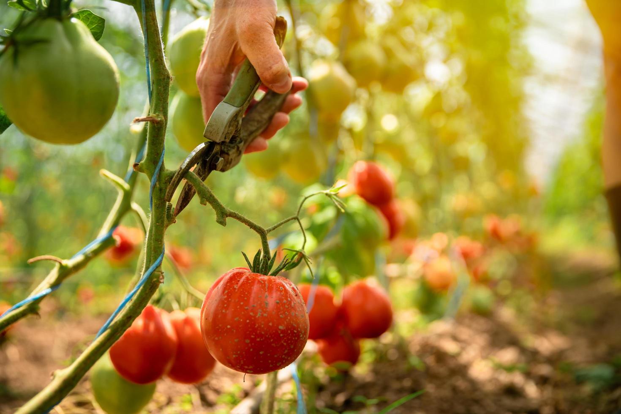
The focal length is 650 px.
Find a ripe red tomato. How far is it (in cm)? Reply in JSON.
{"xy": [254, 321], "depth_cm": 50.6}
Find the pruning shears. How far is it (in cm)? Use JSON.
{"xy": [231, 128], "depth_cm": 54.8}
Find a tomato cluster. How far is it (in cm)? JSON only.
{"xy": [163, 348], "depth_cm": 66.9}
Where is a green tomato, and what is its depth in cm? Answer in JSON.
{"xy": [187, 55], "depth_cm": 73.4}
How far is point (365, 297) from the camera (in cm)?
89.0
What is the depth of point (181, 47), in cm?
73.9
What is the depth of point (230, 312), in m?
0.511
